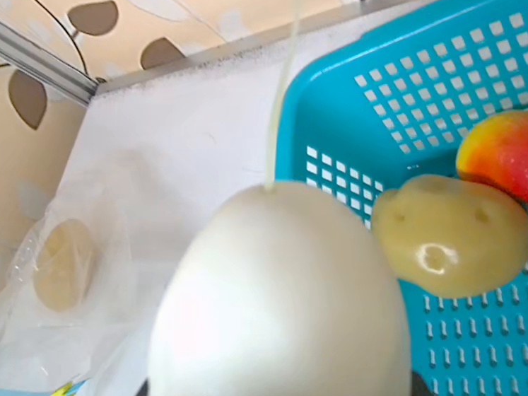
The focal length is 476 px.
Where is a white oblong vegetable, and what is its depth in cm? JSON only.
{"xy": [280, 342], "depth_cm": 6.9}
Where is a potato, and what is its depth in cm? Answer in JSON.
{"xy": [453, 243], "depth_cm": 26.7}
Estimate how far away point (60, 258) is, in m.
0.593
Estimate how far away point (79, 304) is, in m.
0.542
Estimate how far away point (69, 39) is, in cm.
69.6
